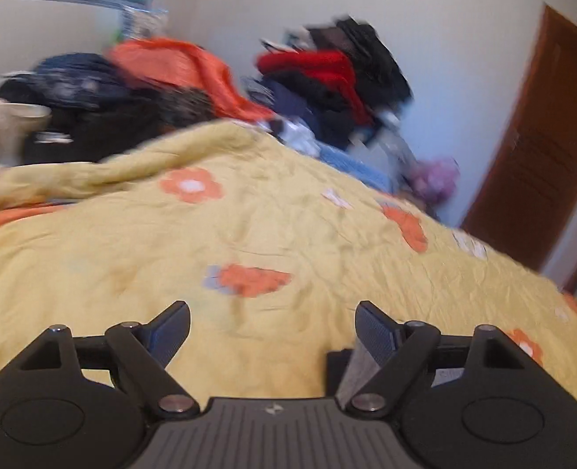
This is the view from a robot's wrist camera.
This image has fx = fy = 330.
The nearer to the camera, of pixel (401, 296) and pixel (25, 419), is pixel (25, 419).
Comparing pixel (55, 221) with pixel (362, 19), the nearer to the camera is pixel (55, 221).
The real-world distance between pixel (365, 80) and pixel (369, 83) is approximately 0.03 meters.
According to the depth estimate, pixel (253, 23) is 2.20 meters from the camera.
